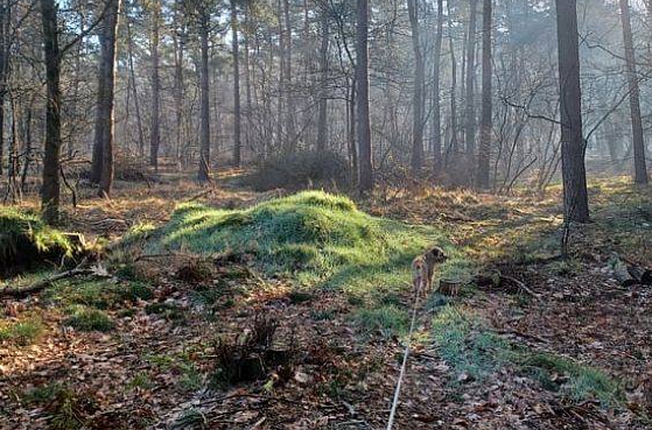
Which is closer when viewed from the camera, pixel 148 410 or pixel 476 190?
pixel 148 410

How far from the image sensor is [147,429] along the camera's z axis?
2815 millimetres

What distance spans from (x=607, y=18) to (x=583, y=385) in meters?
28.3

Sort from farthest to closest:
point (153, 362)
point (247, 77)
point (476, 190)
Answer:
point (247, 77) → point (476, 190) → point (153, 362)

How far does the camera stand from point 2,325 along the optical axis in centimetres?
393

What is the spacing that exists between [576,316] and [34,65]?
9810mm

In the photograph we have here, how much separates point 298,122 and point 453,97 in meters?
8.90

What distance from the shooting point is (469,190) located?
1428 cm

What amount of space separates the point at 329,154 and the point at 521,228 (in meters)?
7.28

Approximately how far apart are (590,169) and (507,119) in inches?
440

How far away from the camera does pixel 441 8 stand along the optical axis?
21438 mm

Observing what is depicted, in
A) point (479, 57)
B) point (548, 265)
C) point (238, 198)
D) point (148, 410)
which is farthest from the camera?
point (479, 57)

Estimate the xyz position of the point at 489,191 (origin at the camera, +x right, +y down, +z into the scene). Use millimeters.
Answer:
(4779, -695, 14997)

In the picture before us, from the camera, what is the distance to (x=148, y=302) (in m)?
4.83

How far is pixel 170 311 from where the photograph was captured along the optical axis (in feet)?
15.1

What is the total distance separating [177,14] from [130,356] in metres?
17.7

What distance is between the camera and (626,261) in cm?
602

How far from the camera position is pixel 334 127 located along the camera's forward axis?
3223 cm

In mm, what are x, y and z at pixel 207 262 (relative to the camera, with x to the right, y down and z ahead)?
(-1323, 526, 5735)

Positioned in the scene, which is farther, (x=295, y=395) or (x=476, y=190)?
(x=476, y=190)

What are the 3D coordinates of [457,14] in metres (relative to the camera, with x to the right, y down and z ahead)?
(7.41, -11.30, 28.33)

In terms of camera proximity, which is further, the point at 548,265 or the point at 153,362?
the point at 548,265

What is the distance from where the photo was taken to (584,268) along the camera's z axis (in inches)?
248
